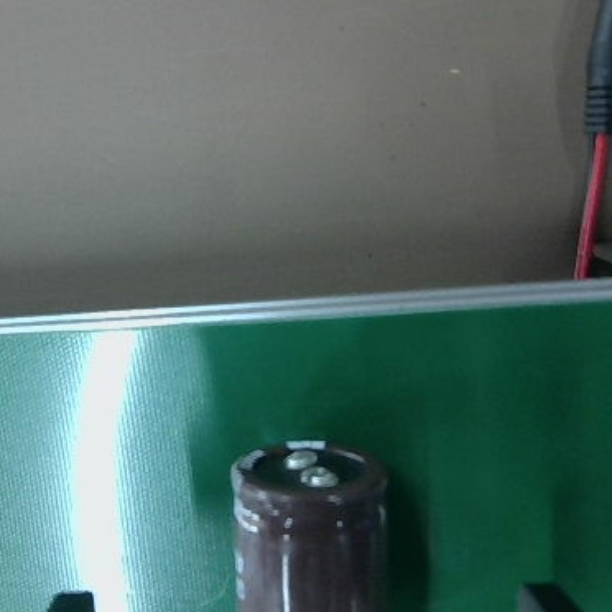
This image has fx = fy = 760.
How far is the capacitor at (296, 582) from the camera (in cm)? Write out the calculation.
Real size: about 3.1 cm
Edges: (236, 582), (387, 582)
Size in the image = 387 - 236 = 151 px
Distance = focal length * real size / size in the image = 760 * 3.1 / 151 = 15.6 cm
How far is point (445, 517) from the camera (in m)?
0.166
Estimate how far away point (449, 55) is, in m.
0.210
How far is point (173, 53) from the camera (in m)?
0.224
